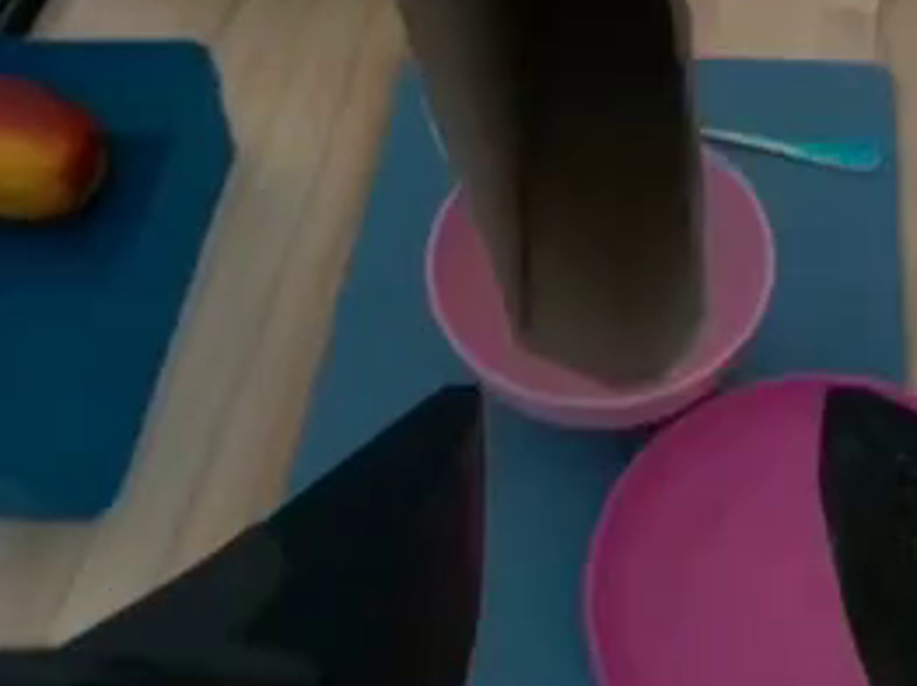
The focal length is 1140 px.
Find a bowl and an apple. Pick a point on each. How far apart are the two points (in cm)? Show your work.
Bowl: at (743, 243), depth: about 51.1 cm
Apple: at (19, 155), depth: about 58.5 cm
Difference in the image plane: about 36.6 cm
Depth difference = 58.5 - 51.1 = 7.4 cm
Distance = sqrt(difference in the image plane^2 + depth difference^2) = sqrt(36.6^2 + 7.4^2) = 37.3 cm
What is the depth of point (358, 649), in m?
0.06
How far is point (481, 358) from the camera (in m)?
0.49
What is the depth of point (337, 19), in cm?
71.1
